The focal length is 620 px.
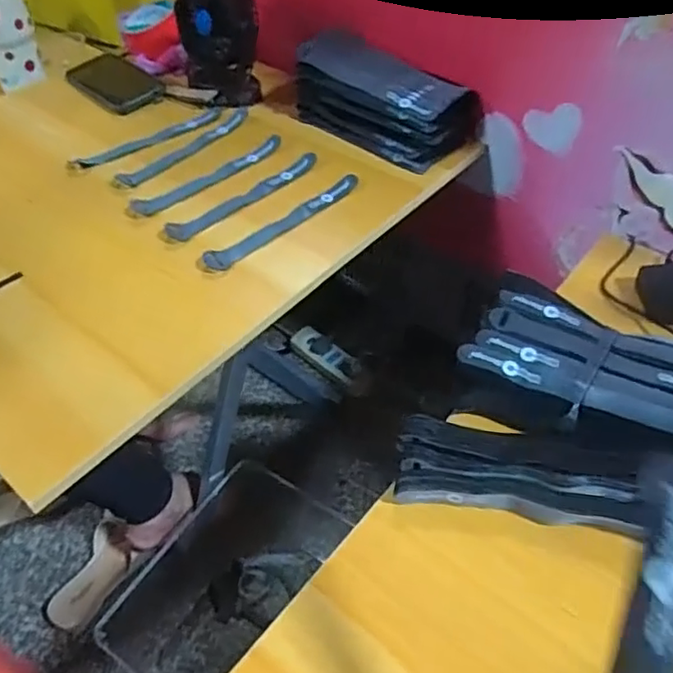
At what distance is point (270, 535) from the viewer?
1.04m

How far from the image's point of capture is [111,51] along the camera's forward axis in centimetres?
108.4

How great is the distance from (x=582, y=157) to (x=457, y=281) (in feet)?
1.61

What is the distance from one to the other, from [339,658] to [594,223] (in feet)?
1.89

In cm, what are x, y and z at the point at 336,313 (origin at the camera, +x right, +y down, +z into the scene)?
(-0.1, -4.6, 124.7)

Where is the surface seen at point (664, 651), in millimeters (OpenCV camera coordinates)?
(116, 112, 218)

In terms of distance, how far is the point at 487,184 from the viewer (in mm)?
829

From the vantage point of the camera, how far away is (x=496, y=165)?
2.632ft

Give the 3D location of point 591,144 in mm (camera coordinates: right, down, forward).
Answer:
(290, -219, 701)

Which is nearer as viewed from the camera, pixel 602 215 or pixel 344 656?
pixel 344 656

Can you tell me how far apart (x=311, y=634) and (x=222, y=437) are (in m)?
0.48

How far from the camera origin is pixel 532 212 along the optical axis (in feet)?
2.58

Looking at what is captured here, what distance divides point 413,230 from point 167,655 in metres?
0.82

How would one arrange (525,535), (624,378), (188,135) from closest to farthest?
1. (525,535)
2. (624,378)
3. (188,135)

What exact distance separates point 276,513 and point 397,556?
0.66 m

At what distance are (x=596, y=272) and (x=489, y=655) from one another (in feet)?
1.32

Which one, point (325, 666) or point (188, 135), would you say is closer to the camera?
point (325, 666)

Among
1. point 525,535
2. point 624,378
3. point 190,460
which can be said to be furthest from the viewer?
point 190,460

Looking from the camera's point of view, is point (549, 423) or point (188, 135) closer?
point (549, 423)

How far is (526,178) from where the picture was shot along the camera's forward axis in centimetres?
77.6

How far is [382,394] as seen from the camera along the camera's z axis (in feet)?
4.12

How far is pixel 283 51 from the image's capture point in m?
0.96

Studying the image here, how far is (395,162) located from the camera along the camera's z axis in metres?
0.75
